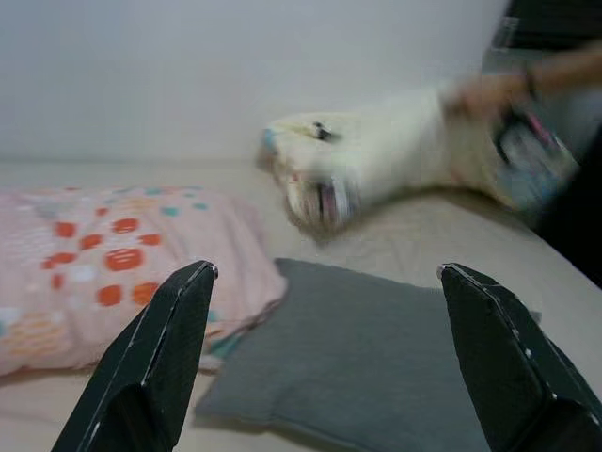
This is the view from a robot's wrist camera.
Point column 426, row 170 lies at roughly 92.2 centimeters from the camera.
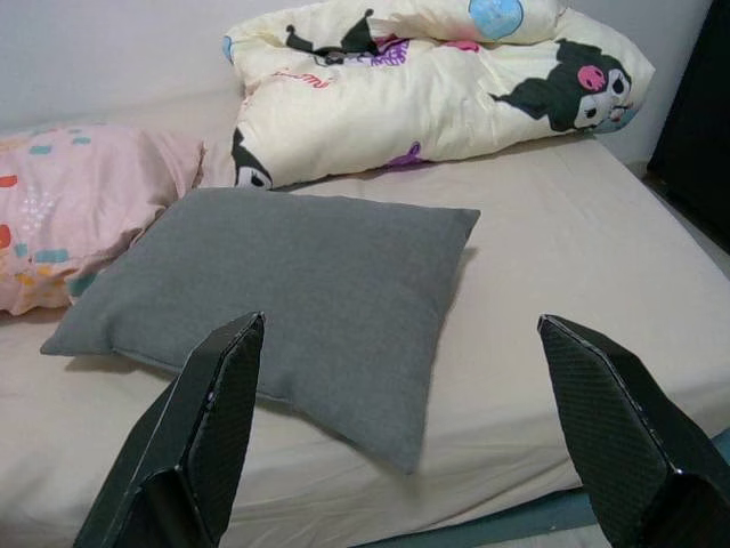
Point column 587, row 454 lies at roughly 9.0 centimeters from the camera.
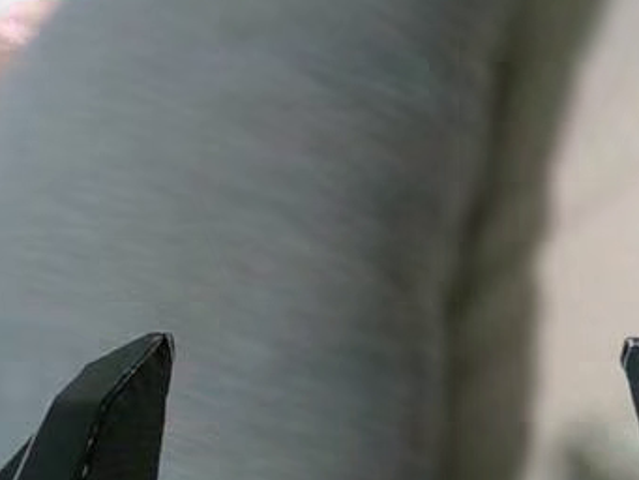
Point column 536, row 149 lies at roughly 21.4 centimeters from the camera.
